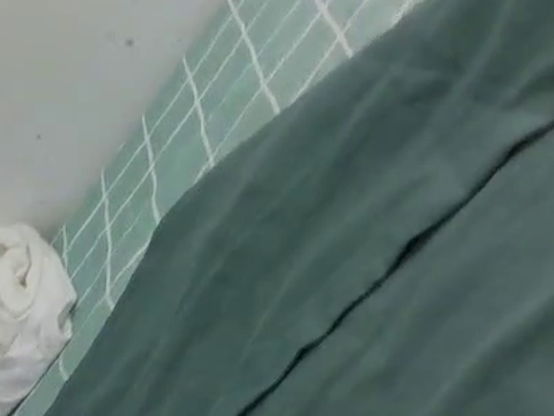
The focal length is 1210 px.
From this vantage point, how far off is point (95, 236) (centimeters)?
About 74.8 centimeters

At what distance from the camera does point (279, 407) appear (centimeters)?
About 44.9 centimeters

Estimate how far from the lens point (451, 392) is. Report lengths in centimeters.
About 36.9 centimeters

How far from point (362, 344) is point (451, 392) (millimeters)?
About 61 millimeters

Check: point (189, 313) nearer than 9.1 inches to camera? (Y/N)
N

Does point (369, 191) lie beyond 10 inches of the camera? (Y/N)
Y

